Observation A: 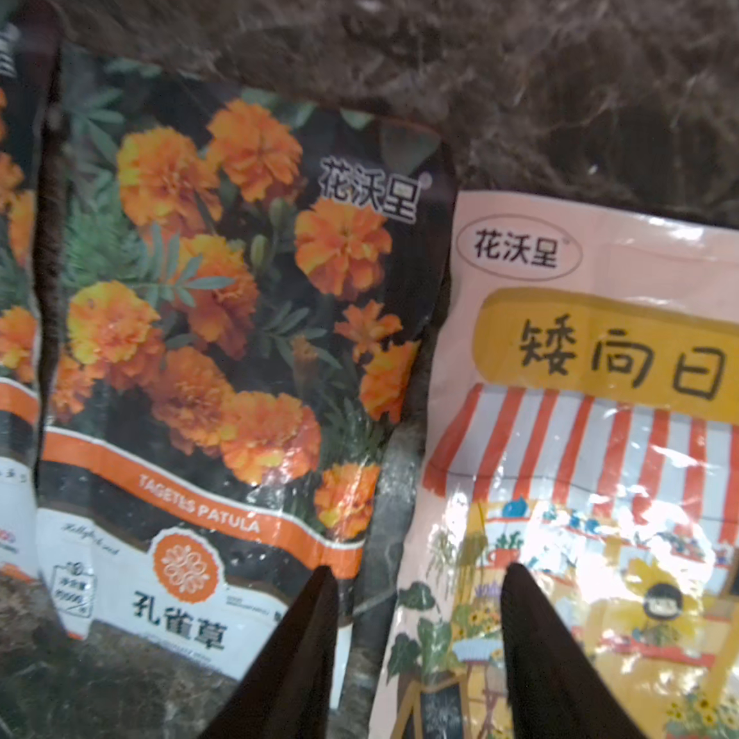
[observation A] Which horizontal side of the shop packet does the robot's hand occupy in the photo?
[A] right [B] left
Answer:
[B] left
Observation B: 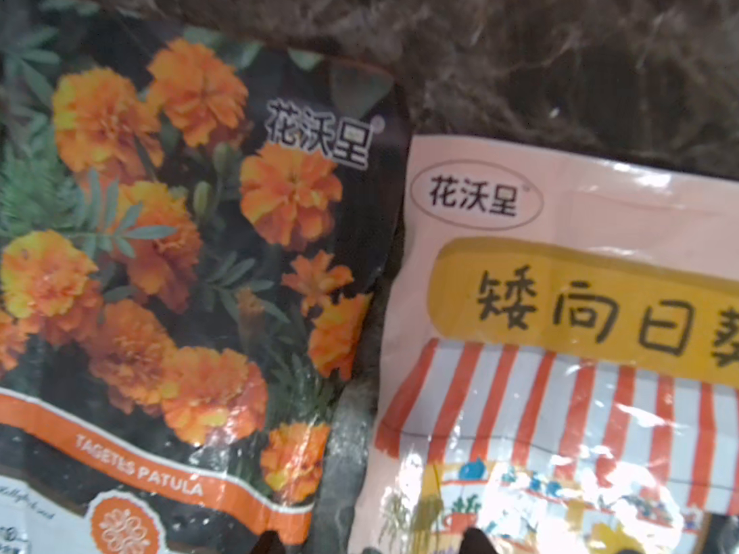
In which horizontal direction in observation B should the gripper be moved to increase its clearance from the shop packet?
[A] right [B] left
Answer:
[B] left
